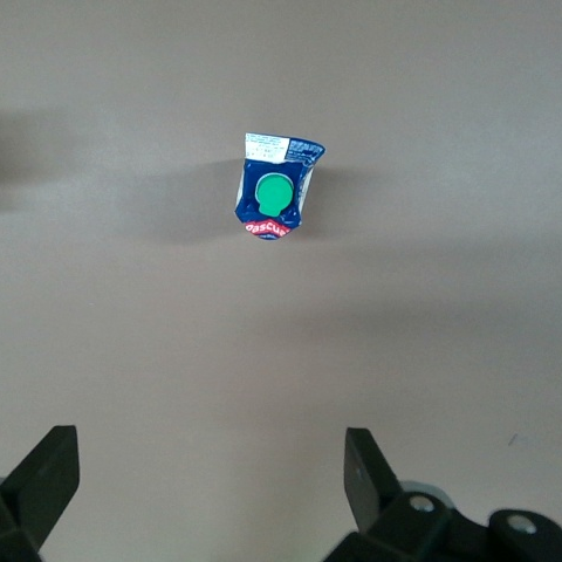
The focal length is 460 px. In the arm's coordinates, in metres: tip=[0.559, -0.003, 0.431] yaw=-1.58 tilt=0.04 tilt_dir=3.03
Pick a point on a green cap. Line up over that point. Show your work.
Green cap: pixel (274, 192)
Spot straight below the gripper: (233, 291)
Gap right in the image: about 0.041 m
Gap up in the image: about 0.112 m
Image right, in the arm's axes = (cos(yaw), sin(yaw)) = (cos(-1.58), sin(-1.58)) = (-0.009, -1.000)
Image up, in the arm's axes = (-sin(yaw), cos(yaw)) = (1.000, -0.009)
Move = gap right * image right + gap up * image up = 0.041 * (-0.009, -1.000) + 0.112 * (1.000, -0.009) = (0.112, -0.042) m
Goal = tip + move = (0.559, -0.003) + (0.112, -0.042) = (0.671, -0.045) m
Distance to move = sqrt(0.112^2 + (-0.042)^2) = 0.120 m
Lined up before moving (within 0.02 m)? 0.120 >= 0.02, so no
